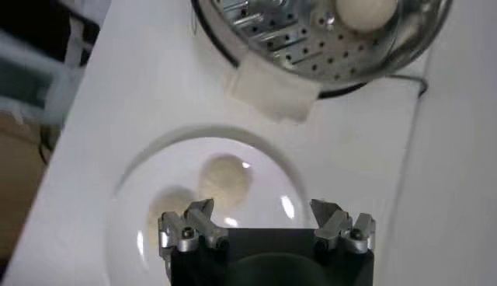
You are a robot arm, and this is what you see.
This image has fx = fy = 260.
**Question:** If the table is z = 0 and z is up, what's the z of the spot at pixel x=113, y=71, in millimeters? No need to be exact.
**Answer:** 0

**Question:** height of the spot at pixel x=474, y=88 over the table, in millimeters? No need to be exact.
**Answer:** 102

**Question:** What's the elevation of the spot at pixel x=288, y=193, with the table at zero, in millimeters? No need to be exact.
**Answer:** 24

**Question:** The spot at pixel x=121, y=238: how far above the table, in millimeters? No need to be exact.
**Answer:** 18

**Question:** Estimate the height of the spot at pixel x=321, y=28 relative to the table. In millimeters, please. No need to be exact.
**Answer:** 149

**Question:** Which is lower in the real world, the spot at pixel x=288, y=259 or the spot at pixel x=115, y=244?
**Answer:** spot at pixel x=115, y=244

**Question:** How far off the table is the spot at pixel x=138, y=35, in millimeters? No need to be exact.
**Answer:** 0

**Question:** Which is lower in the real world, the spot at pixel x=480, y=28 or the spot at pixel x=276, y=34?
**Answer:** spot at pixel x=480, y=28

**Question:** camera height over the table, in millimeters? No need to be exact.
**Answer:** 437

